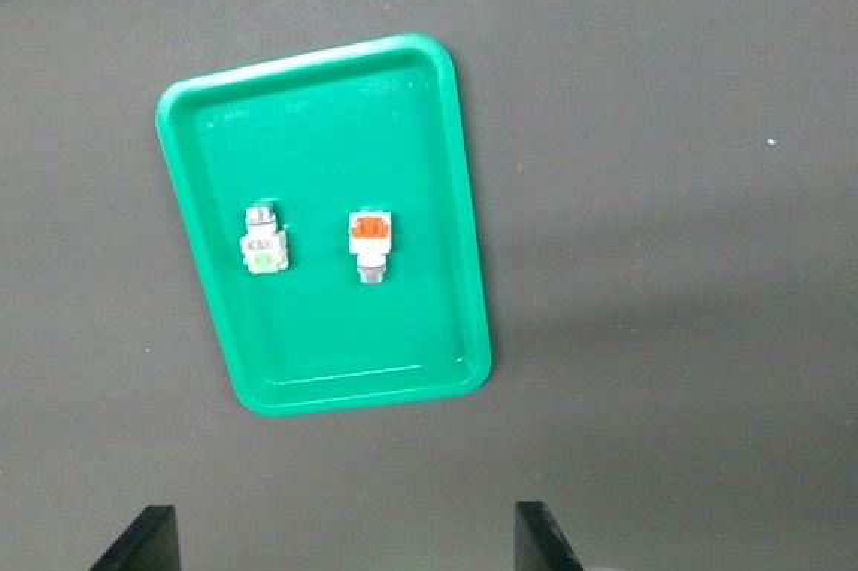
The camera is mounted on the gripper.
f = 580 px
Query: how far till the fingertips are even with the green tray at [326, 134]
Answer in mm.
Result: 381 mm
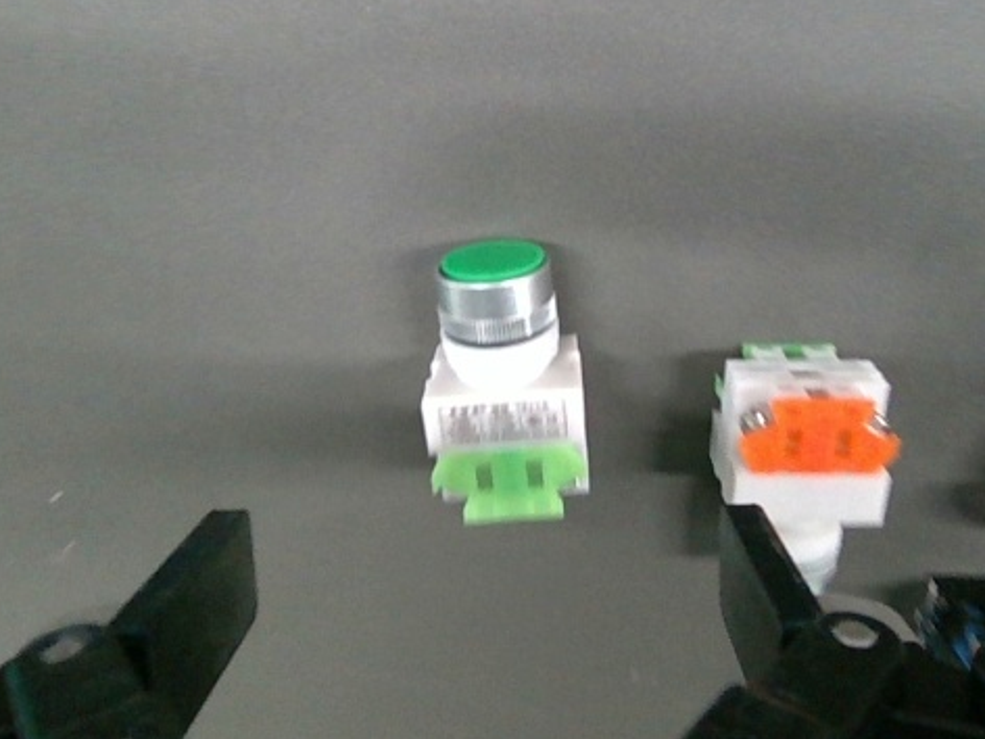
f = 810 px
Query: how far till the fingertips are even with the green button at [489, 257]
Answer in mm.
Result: 31 mm
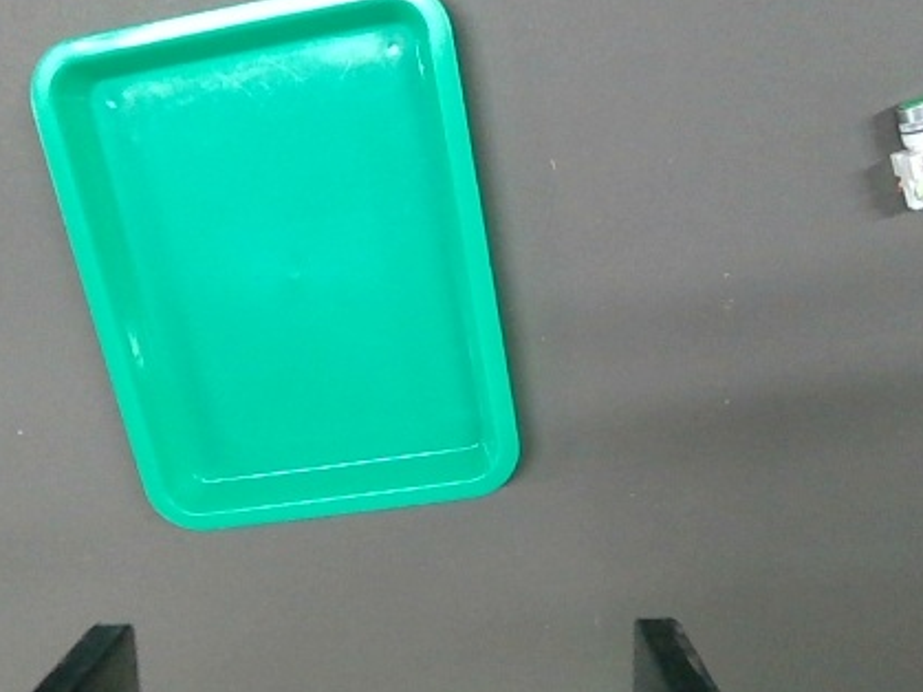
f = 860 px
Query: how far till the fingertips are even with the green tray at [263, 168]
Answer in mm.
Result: 403 mm
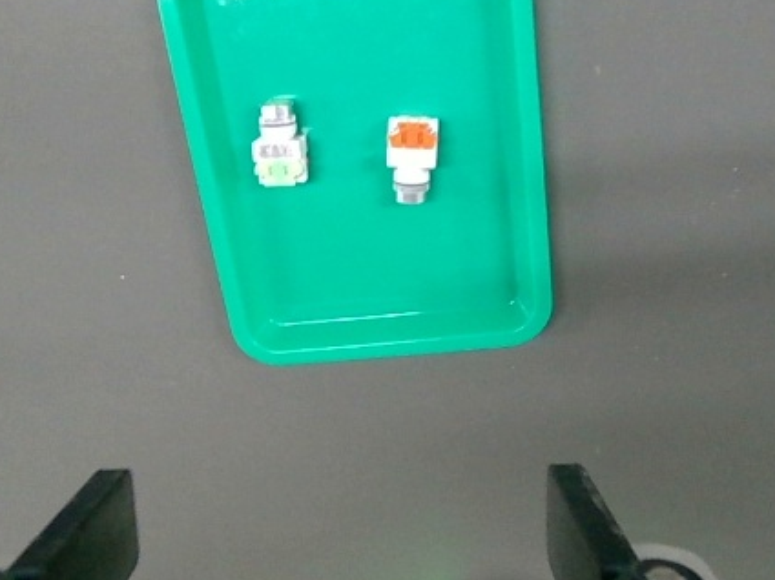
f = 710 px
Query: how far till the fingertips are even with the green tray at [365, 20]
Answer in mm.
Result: 382 mm
